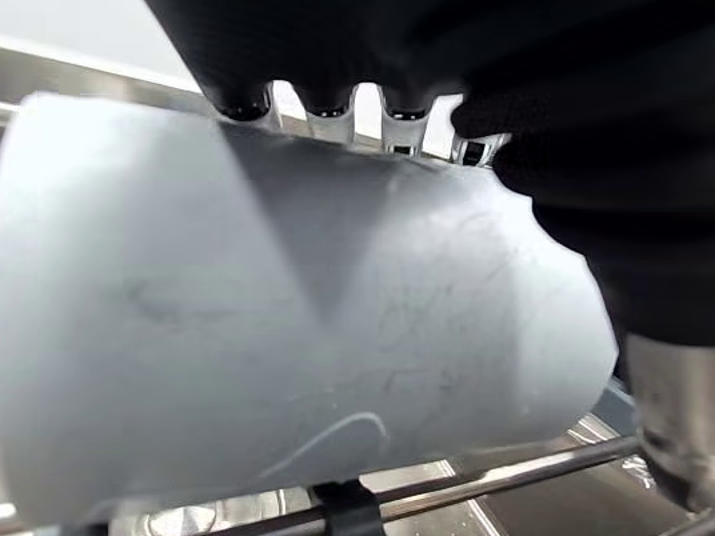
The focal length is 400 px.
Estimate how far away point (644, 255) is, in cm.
6.1
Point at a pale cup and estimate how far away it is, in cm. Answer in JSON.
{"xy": [287, 326], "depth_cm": 7.6}
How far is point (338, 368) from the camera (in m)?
0.080
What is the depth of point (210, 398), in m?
0.072
